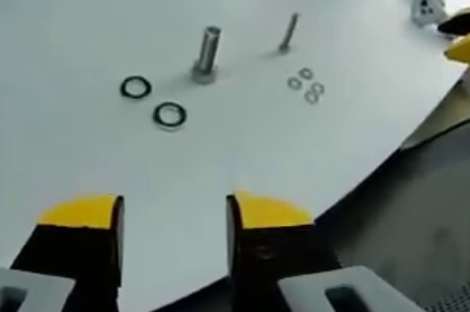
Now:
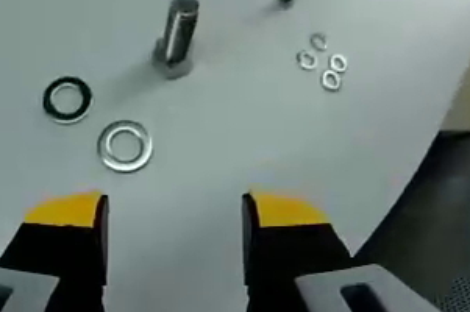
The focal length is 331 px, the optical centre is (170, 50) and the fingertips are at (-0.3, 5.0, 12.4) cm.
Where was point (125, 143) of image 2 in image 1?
[170, 115]
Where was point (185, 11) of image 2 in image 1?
[211, 34]
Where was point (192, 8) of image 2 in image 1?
[216, 32]
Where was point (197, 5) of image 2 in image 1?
[219, 31]
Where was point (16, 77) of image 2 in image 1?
[95, 73]
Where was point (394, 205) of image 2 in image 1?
[355, 188]
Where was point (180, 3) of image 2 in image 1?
[209, 30]
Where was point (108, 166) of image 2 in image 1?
[159, 126]
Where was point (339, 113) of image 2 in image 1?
[315, 117]
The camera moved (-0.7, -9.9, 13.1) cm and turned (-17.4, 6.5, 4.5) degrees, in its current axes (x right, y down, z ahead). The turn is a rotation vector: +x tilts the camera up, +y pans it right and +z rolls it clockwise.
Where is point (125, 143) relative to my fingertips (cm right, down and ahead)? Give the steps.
In image 1: (170, 115)
Lens distortion: small
Corrected for the turn = (170, 115) rotated by (17.4, -6.5, -4.5) degrees = (133, 15)
Shift in y = 15 - 143 = -128 px
Pixels from centre = 15 - 50 = -35 px
Depth = (focal length * move down - pixels from centre * move ahead) / shift = (331 * (-9.9) - (-35) * 13.1) / (-128) = (-3276.9 - (-458.5)) / (-128) = -2818.4 / (-128) = 22.0 cm
Right of the camera ~ -3.1 cm
Down from the camera ~ 6.5 cm
Offset = (right, down, depth) - fingertips = (-3.1, 6.5, 22.0) - (-0.3, 5.0, 12.4) = (-2.8, 1.5, 9.6) cm
If I closed now, would that point be between the fingertips? no
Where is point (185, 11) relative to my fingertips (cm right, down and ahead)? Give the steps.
In image 1: (211, 34)
Lens distortion: small
Corrected for the turn = (211, 34) rotated by (17.4, -6.5, -4.5) degrees = (169, -73)
Shift in y = -73 - 11 = -84 px
Pixels from centre = -73 - 50 = -123 px
Depth = (focal length * move down - pixels from centre * move ahead) / shift = (331 * (-9.9) - (-123) * 13.1) / (-84) = (-3276.9 - (-1611.3)) / (-84) = -1665.6 / (-84) = 19.8 cm
Right of the camera = (x - centre x) * depth / focal length = (185 - 170) * 19.8 / 331 = 0.9 cm
Down from the camera = (y - centre y) * depth / focal length = (11 - 50) * 19.8 / 331 = -2.3 cm
Offset = (right, down, depth) - fingertips = (0.9, -2.3, 19.8) - (-0.3, 5.0, 12.4) = (1.2, -7.3, 7.4) cm
If I closed now, would that point be between the fingertips? no
